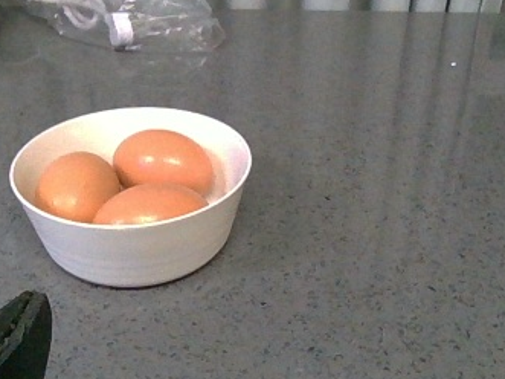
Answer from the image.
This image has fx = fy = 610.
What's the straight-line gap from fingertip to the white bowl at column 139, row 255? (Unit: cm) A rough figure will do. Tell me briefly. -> The white bowl at column 139, row 255 lies roughly 18 cm from the fingertips.
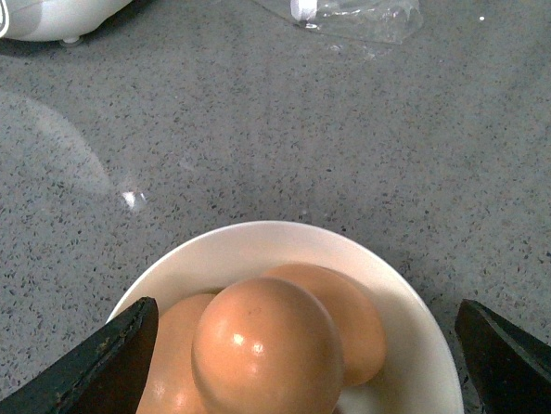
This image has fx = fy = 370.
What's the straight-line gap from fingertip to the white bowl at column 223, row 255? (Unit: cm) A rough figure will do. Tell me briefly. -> The white bowl at column 223, row 255 lies roughly 5 cm from the fingertips.
